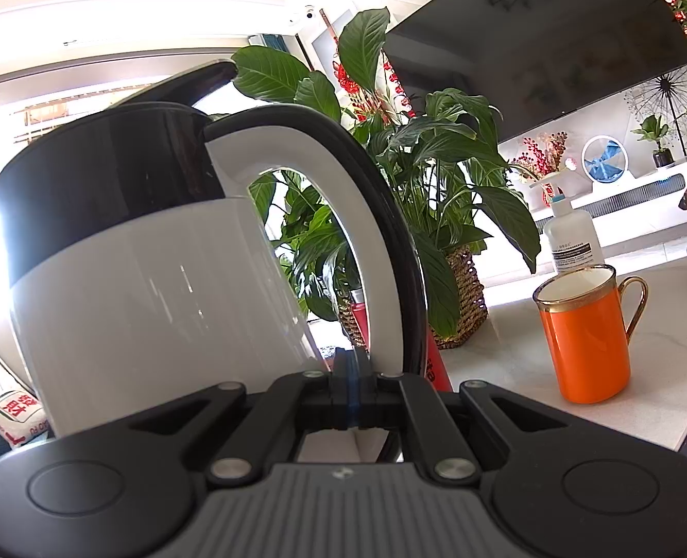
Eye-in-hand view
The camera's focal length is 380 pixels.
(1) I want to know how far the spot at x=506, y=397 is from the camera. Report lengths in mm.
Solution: Looks like 83 mm.
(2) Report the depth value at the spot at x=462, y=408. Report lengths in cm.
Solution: I'd say 8.5 cm.
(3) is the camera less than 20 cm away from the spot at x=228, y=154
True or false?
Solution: True.
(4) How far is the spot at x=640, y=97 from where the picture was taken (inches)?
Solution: 52.3 in.
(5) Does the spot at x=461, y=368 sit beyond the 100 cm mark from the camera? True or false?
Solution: False.
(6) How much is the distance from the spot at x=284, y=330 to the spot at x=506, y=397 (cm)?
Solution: Roughly 7.4 cm.
